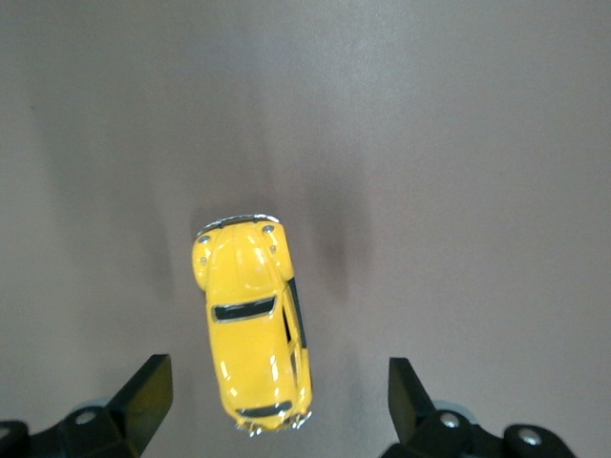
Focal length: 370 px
lateral delta fingertips to the yellow beetle car at column 242, row 266
(in cm) Answer in JSON. Use signs: + is left.
Answer:
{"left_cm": 1.8}
how far in front of the tool tip is the yellow beetle car at column 242, row 266, along the approach
(in cm) Answer in JSON.
Answer:
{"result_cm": 0.6}
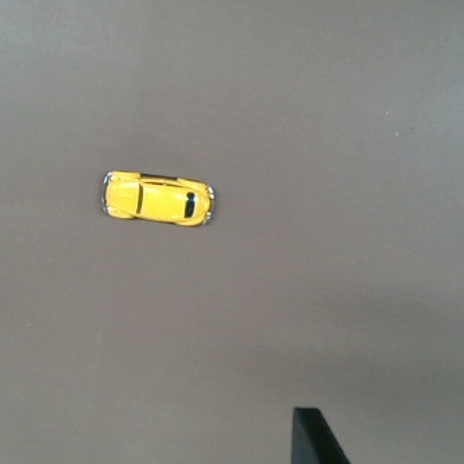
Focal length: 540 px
how far in front of the tool tip is the yellow beetle car at column 160, row 199, along the approach
(in cm) Answer in JSON.
Answer:
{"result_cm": 37.0}
